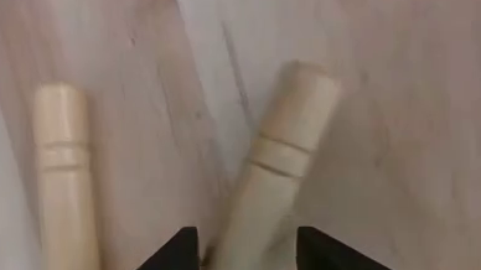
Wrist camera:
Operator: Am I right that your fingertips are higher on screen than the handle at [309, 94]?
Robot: No.
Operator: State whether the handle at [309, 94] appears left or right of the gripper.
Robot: Right.
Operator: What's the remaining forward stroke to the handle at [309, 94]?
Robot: About 0.015 m.
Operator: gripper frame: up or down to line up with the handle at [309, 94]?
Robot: Up.
